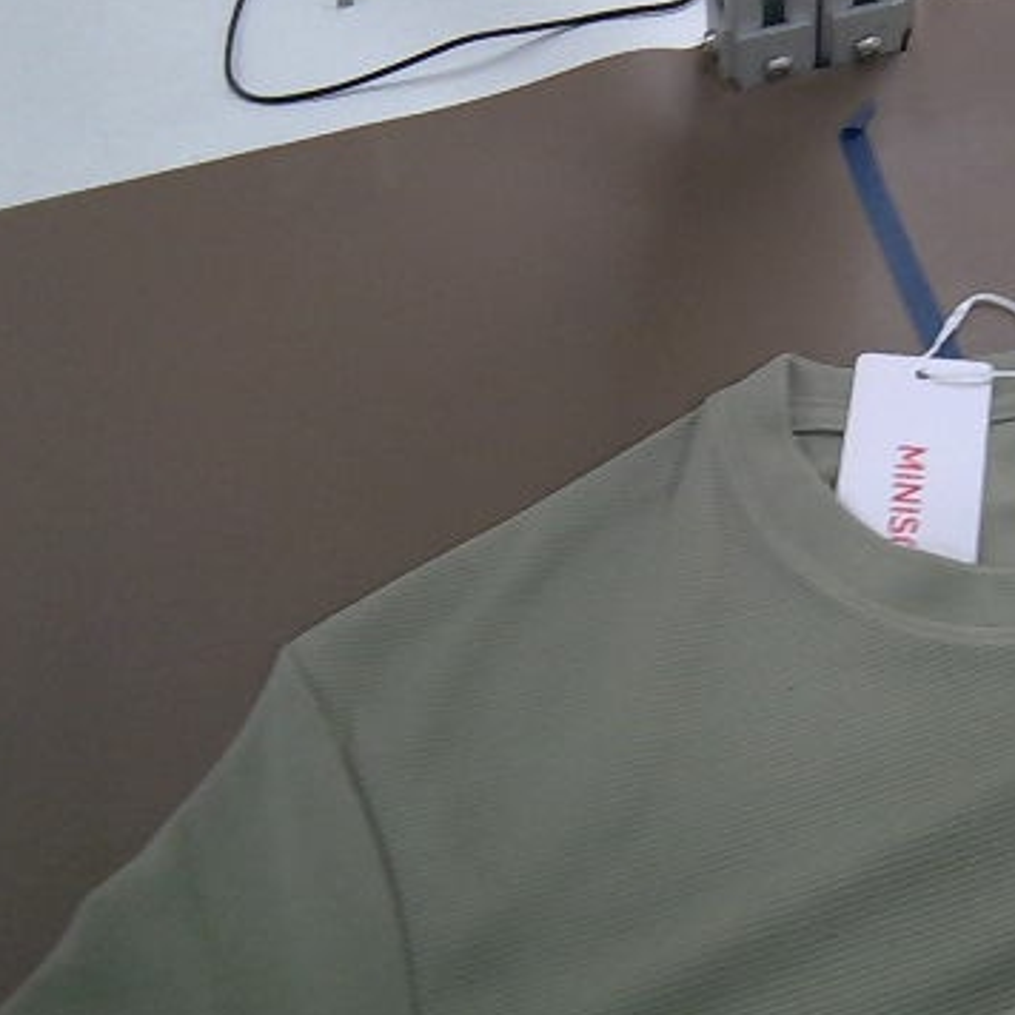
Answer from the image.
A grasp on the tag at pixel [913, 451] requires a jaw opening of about 4.0cm.
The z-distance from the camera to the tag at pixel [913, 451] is 38.4cm.
